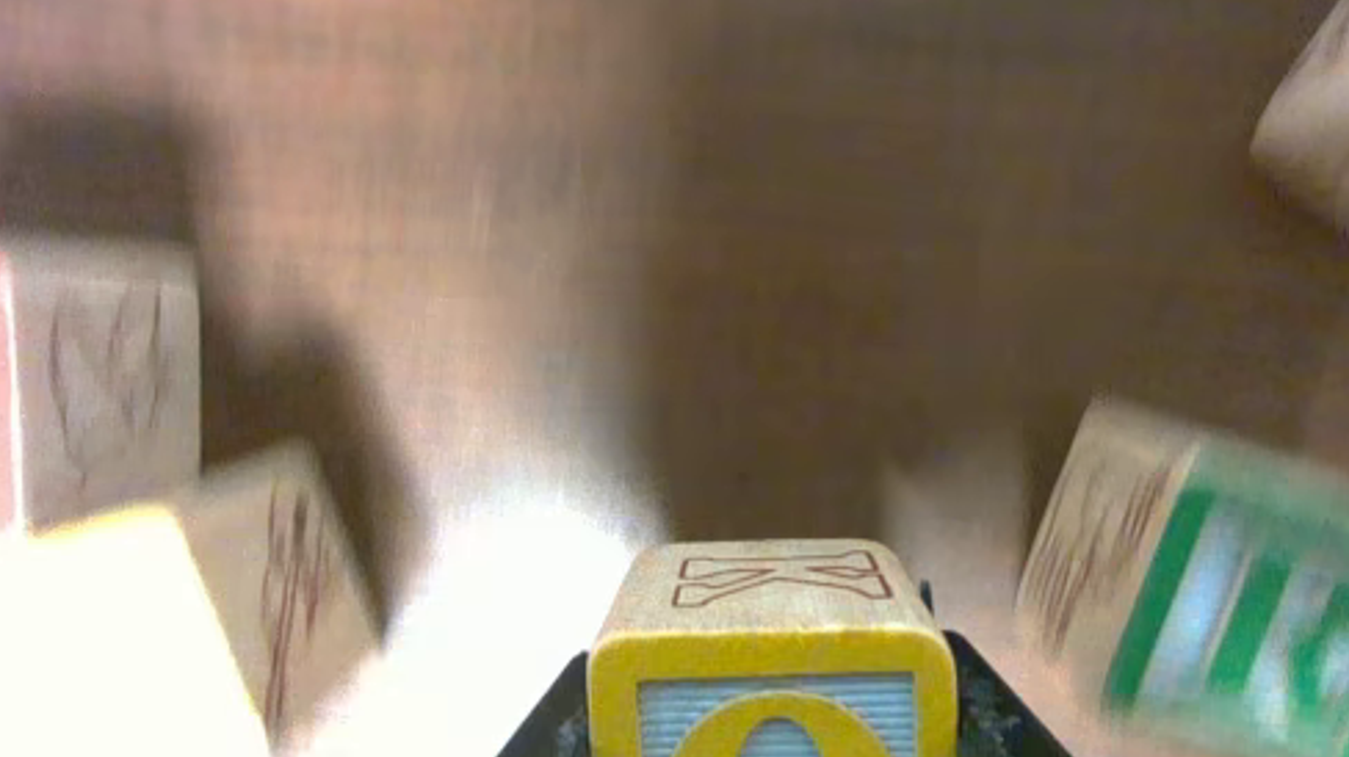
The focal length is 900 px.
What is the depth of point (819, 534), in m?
0.120
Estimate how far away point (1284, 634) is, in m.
0.089
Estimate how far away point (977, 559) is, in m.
0.120
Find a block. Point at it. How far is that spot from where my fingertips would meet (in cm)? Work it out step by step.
Where the fingertips would meet: pixel (746, 719), depth ≈ 9.5 cm
Block: pixel (772, 661), depth ≈ 7.4 cm
Ahead = object depth − fingertip depth = 7.4 − 9.5 = -2.1 cm
Right of the fingertips ≈ 0.2 cm
Down from the fingertips ≈ -1.2 cm
Straight-line distance = √(ahead² + right² + down²) = √((-2.1)² + 0.2² + (-1.2)²) = 2.4 cm
